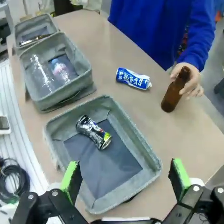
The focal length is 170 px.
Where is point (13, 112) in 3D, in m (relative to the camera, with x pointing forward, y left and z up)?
(0.720, 0.478, 0.001)

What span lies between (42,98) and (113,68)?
328mm

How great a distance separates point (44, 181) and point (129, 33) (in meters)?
0.798

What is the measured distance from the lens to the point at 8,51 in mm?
763

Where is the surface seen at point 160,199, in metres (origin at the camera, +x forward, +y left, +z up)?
(0.423, -0.137, -0.251)

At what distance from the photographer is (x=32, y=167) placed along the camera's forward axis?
590mm

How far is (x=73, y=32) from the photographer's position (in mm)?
837

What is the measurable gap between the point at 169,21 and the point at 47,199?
79.5 centimetres

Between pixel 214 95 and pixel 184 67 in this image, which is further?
pixel 214 95

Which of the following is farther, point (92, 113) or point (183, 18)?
point (183, 18)

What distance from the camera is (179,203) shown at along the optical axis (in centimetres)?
7.9

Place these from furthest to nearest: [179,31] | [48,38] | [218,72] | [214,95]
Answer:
[218,72] → [214,95] → [179,31] → [48,38]

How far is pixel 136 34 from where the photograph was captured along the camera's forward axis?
0.792 metres

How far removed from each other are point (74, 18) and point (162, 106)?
2.618ft

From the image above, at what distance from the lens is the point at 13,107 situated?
2.406ft

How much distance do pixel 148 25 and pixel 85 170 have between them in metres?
0.677

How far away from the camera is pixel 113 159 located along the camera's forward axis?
484 millimetres

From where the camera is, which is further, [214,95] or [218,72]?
[218,72]

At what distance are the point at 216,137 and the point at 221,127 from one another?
3.972 feet

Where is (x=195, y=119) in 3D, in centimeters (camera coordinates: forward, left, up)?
(57.2, -30.8, -2.6)

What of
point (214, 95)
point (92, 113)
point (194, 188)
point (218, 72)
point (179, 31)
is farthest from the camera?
point (218, 72)

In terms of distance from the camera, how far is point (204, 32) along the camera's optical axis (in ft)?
1.821

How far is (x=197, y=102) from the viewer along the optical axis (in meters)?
1.630
